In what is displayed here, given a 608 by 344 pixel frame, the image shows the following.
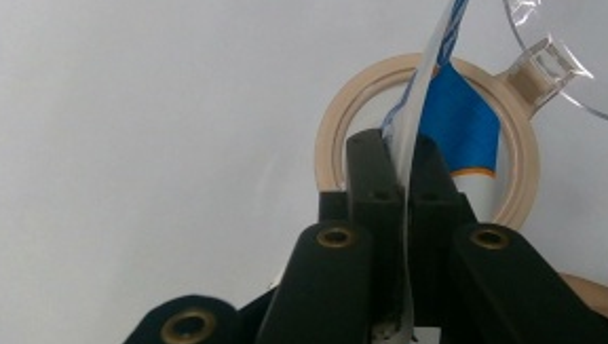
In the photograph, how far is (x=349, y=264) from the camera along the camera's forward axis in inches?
2.82

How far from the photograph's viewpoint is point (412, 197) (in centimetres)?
8.8

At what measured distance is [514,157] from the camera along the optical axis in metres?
0.15

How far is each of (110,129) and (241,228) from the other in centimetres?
9.4

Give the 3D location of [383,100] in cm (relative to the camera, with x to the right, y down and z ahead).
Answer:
(2.9, -2.6, 16.6)

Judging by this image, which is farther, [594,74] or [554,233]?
[554,233]

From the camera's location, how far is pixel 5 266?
0.857ft

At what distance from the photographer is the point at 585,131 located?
24.5 centimetres

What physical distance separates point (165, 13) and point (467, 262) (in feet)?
0.85

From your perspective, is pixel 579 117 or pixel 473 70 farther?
pixel 579 117

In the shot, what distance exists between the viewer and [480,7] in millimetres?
265

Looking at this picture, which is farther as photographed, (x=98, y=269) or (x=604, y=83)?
(x=98, y=269)

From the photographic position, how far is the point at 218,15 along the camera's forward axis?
277 mm

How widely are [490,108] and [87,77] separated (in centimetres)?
22.6

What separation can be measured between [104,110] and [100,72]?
2.3 cm

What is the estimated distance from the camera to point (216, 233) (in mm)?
253

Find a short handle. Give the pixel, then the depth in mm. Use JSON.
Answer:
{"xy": [547, 72], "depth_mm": 141}

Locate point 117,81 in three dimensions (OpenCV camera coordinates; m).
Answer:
(-0.105, -0.052, 0.275)
